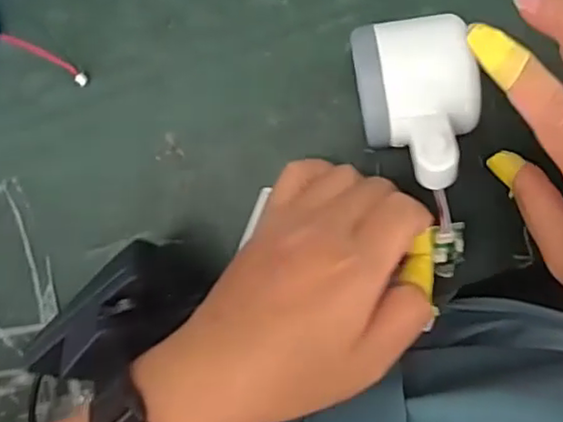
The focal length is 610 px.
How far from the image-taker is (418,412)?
32.5 centimetres

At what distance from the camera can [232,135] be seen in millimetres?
330

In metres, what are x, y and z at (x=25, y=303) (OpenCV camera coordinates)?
(-0.129, 0.045, 0.353)

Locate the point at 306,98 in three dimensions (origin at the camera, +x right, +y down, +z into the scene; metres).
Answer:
(0.015, -0.061, 0.321)

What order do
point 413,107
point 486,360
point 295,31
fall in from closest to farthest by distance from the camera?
point 413,107
point 295,31
point 486,360

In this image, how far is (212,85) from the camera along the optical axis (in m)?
0.327

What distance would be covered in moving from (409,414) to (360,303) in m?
0.108

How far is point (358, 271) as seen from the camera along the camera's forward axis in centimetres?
24.8

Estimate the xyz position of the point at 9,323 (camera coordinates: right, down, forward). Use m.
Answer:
(-0.137, 0.055, 0.355)

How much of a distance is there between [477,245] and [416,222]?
80mm

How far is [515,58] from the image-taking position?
0.213m

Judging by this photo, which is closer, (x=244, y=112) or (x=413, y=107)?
(x=413, y=107)

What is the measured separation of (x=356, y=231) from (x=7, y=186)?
196 millimetres

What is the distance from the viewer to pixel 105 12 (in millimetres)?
324

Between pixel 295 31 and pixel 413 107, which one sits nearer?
pixel 413 107

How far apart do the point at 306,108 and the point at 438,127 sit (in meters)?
0.087

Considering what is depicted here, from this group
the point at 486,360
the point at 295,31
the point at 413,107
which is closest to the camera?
the point at 413,107

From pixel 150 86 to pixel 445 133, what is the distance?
16.1 centimetres

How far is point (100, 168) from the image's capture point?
0.340 metres

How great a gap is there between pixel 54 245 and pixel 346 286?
0.176 m

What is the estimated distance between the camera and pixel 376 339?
25.5 centimetres

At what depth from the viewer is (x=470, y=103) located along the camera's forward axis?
26.0 centimetres
